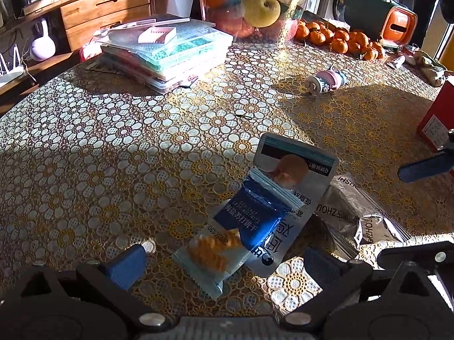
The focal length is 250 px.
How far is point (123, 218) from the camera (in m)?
0.205
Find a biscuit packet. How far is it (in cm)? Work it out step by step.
Position in the image: (249, 218)
Edges: (193, 278), (279, 184)
Span in the image = sqrt((279 - 193)^2 + (278 - 184)^2) = 127 px
True span ≈ 9.8 cm
Depth = focal length * true span / span in the image = 250 * 9.8 / 127 = 19.3 cm
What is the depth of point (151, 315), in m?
0.061
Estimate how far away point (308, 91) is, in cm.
33.0
